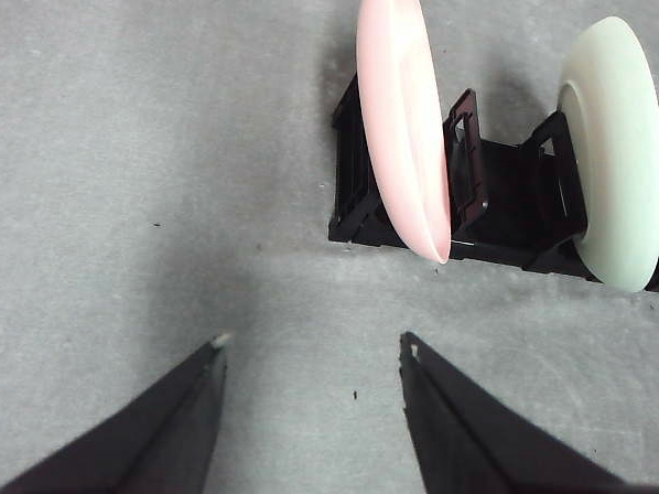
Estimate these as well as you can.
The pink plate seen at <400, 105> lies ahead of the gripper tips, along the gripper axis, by 151 mm.
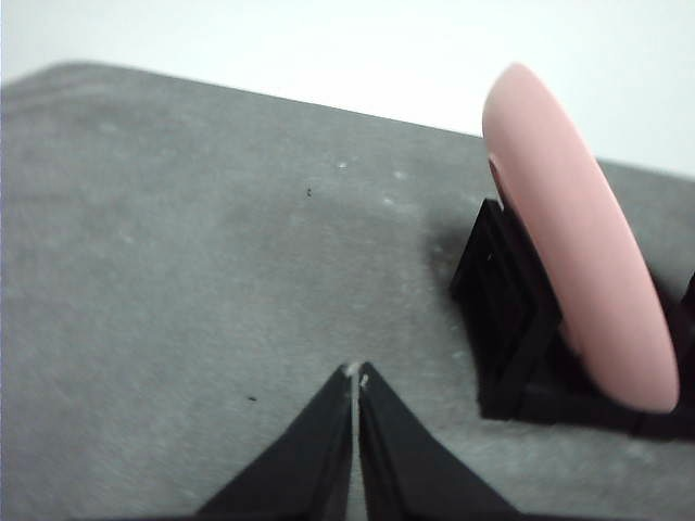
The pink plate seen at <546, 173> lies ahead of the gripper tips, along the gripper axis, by 97 mm.
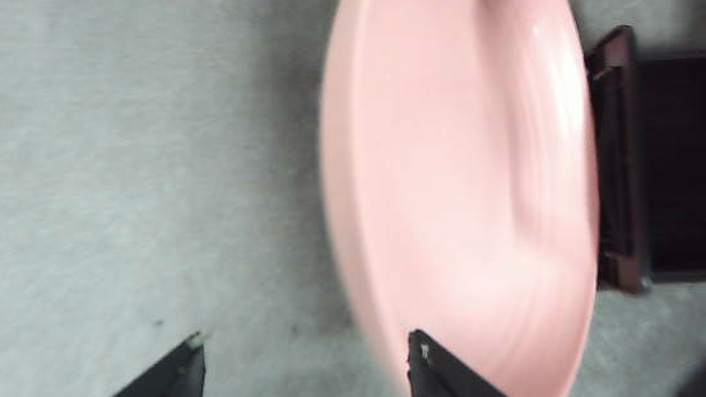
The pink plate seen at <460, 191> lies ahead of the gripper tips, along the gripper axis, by 140 mm.
